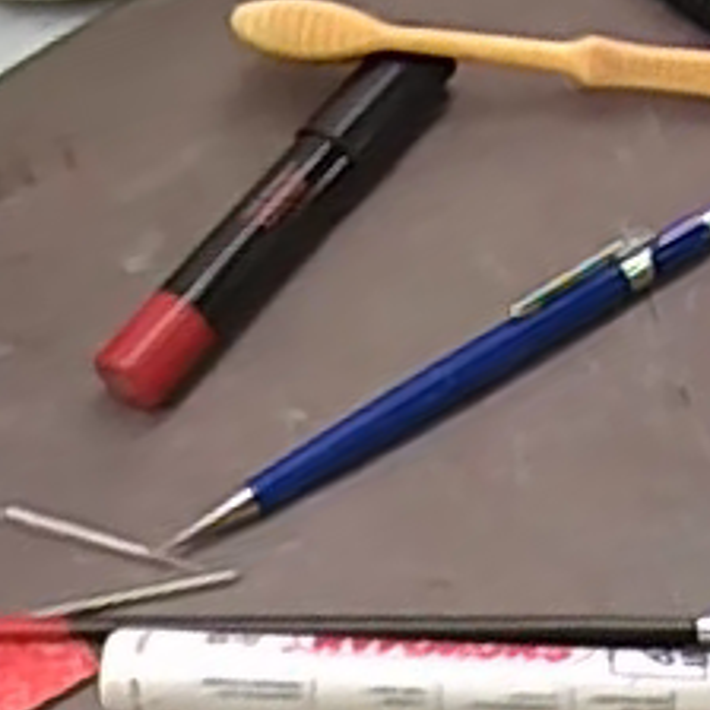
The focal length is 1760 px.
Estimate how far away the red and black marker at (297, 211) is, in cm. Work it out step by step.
Edges: (428, 58), (115, 397)
Actual size across the view ≈ 9.9 cm
Apparent size = sqrt((428 - 115)^2 + (397 - 58)^2) = 461 px
Distance from the camera = focal length * actual size / apparent size = 1760 * 9.9 / 461 = 37.8 cm
